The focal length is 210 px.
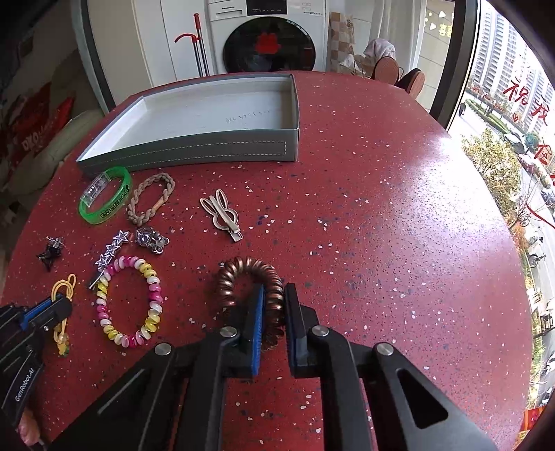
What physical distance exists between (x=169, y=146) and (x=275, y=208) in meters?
0.12

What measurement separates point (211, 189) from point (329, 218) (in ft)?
0.34

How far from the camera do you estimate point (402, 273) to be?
0.432 ft

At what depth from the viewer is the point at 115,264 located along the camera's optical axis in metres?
0.13

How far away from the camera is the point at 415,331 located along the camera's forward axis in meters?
0.11

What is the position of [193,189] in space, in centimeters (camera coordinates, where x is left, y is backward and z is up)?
(7.1, -18.1, 4.3)

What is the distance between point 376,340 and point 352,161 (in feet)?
0.54

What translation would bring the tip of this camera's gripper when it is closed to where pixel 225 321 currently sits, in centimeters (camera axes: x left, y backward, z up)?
(2.8, 1.2, -1.3)

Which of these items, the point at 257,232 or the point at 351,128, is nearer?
the point at 257,232

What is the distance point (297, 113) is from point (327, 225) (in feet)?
0.40

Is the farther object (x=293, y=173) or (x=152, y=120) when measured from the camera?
(x=152, y=120)

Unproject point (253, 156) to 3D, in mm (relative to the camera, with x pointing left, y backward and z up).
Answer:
(17, -191, 76)

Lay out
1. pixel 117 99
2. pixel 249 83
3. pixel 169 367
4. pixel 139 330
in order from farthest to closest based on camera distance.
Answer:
pixel 117 99
pixel 249 83
pixel 139 330
pixel 169 367

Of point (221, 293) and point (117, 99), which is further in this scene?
point (117, 99)

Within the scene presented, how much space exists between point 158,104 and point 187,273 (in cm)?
36.1

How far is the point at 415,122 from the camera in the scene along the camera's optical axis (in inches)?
10.15

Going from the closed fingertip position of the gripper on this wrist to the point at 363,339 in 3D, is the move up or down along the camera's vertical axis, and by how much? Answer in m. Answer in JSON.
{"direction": "down", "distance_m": 0.026}

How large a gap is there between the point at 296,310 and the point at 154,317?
0.09 meters

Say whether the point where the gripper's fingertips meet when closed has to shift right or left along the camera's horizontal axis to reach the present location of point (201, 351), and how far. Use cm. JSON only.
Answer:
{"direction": "left", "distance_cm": 2.6}

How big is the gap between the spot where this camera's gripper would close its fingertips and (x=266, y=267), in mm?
18

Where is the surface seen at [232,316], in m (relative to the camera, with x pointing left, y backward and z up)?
(0.018, -0.094, -0.037)

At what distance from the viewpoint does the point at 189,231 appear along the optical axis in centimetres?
15.7

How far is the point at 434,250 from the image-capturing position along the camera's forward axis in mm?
139

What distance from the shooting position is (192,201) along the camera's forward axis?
0.17 metres

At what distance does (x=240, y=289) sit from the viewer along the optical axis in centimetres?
13.2

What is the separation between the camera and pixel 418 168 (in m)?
0.19

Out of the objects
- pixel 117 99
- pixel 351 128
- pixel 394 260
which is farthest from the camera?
pixel 117 99
